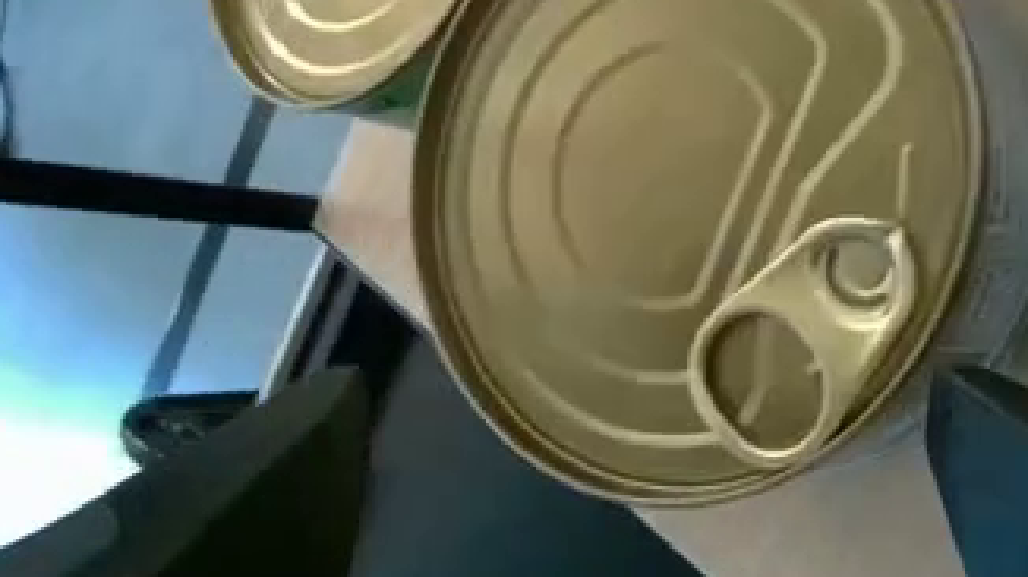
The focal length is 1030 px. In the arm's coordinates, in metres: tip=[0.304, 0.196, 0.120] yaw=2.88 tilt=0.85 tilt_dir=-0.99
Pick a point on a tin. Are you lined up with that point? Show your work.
Tin: at (745, 209)
Where the gripper would land, going straight down: (772, 417)
Offset right in the image ≈ -0.003 m
Offset up in the image ≈ 0.027 m
Image right, in the arm's axes = (cos(yaw), sin(yaw)) = (cos(2.88), sin(2.88)) = (-0.966, 0.259)
Image up, in the arm's axes = (-sin(yaw), cos(yaw)) = (-0.259, -0.966)
Move = offset right × image right + offset up × image up = -0.003 × (-0.966, 0.259) + 0.027 × (-0.259, -0.966) = (-0.004, -0.027) m
New position = tip + move = (0.304, 0.196) + (-0.004, -0.027) = (0.300, 0.169) m
Length of the move = √((-0.004)² + (-0.027)²) = 0.027 m
Lined up (within 0.02 m)? 0.027 ≥ 0.02, so no
